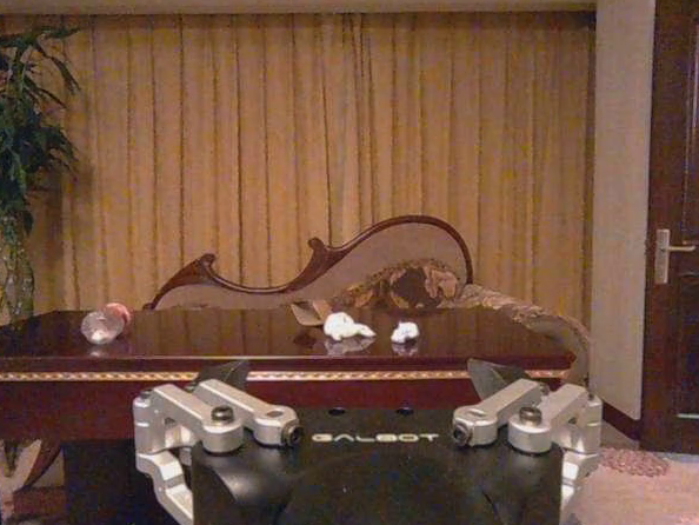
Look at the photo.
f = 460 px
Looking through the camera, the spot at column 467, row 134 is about 2.92 meters away.
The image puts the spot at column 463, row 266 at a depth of 2.40 meters.
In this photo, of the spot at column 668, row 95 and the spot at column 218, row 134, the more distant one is the spot at column 218, row 134.
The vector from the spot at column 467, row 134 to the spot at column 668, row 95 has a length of 1.10 meters.
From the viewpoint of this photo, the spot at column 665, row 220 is 2.06 meters away.
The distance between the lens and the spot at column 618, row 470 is 1.90 meters.
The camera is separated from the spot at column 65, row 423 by 0.79 meters.
